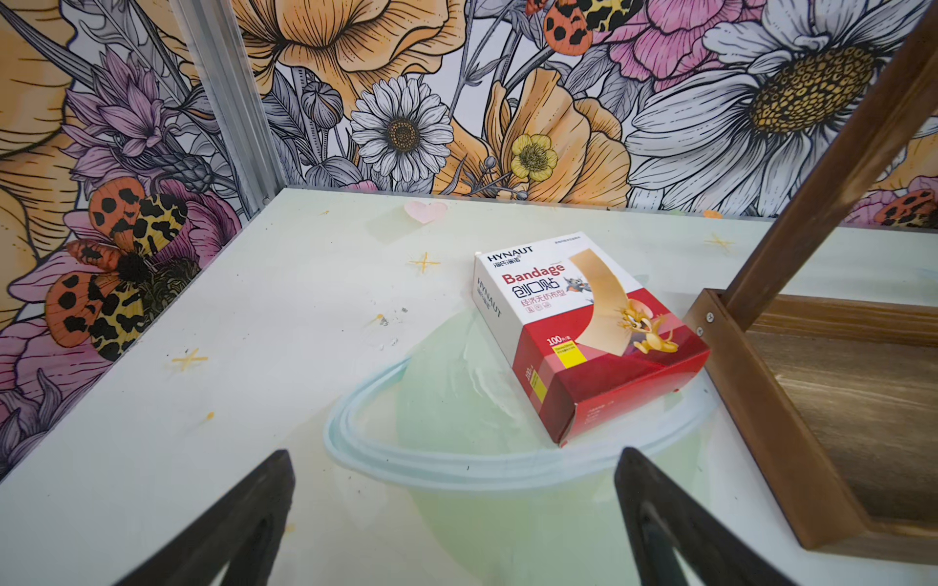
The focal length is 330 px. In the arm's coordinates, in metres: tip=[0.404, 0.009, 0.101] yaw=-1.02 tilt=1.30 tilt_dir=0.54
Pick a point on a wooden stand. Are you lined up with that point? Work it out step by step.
Wooden stand: pixel (822, 371)
Where the gripper would land if it went straight down: (452, 553)
Error right in the picture ≈ 0.272 m
Error up in the picture ≈ 0.099 m
Picture right, in the arm's axes = (cos(yaw), sin(yaw)) = (cos(-1.02), sin(-1.02)) = (0.523, -0.852)
Picture up, in the arm's axes = (-sin(yaw), cos(yaw)) = (0.852, 0.523)
Move = error right × picture right + error up × picture up = 0.272 × (0.523, -0.852) + 0.099 × (0.852, 0.523) = (0.227, -0.180) m
New position = tip + move = (0.404, 0.009) + (0.227, -0.180) = (0.631, -0.171) m
Distance to move = √(0.227² + (-0.180)²) = 0.290 m
Lined up (within 0.02 m)? 0.290 ≥ 0.02, so no
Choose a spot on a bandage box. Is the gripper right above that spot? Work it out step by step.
Bandage box: pixel (597, 348)
Where the gripper would land if it went straight down: (452, 553)
Error right in the picture ≈ 0.086 m
Error up in the picture ≈ 0.085 m
Picture right, in the arm's axes = (cos(yaw), sin(yaw)) = (cos(-1.02), sin(-1.02)) = (0.523, -0.852)
Picture up, in the arm's axes = (-sin(yaw), cos(yaw)) = (0.852, 0.523)
Move = error right × picture right + error up × picture up = 0.086 × (0.523, -0.852) + 0.085 × (0.852, 0.523) = (0.117, -0.029) m
New position = tip + move = (0.404, 0.009) + (0.117, -0.029) = (0.521, -0.020) m
Distance to move = √(0.117² + (-0.029)²) = 0.121 m
Lined up (within 0.02 m)? 0.121 ≥ 0.02, so no
